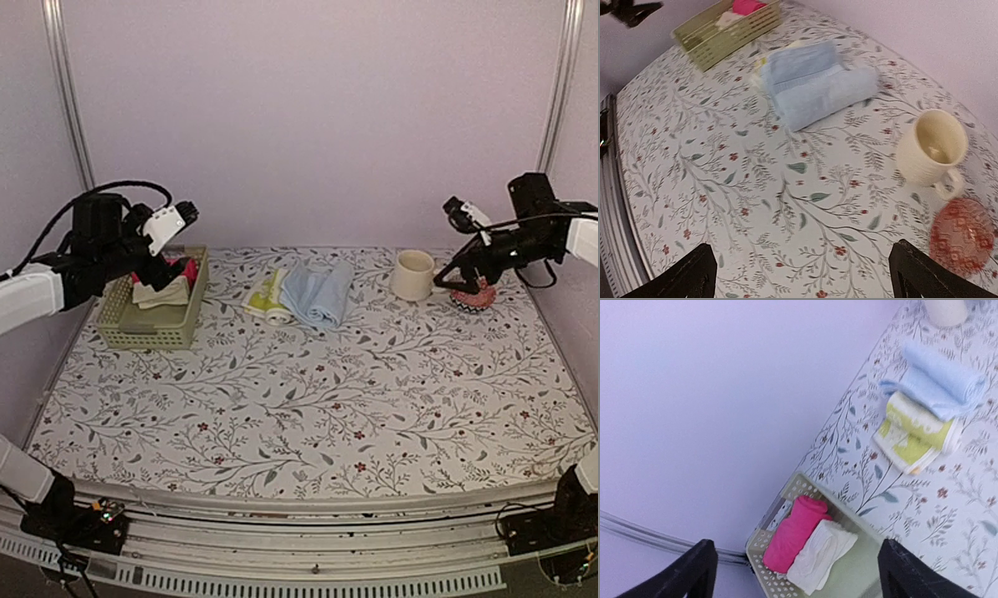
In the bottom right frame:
Question: Does the gap between the lens and the basket at 762,561 exceed 17 cm?
Answer: yes

Question: Distance of the spot at 646,362 from the lens? A rough figure will do.
Answer: That's 29 cm.

Question: depth from camera for the spot at 969,495
A rough figure will do.
Answer: Somewhere near 23 cm.

Question: which of the spot at 750,476 and the spot at 659,465 does the camera see from farther away
Answer: The spot at 750,476 is further away.

Question: Say which is nearer to the lens: the spot at 793,579 or the spot at 875,439.
Answer: Pretty sure it's the spot at 793,579.

Question: How much is the distance from the basket at 762,561 to the spot at 697,403? A rough figure will do.
Answer: About 33 cm apart.

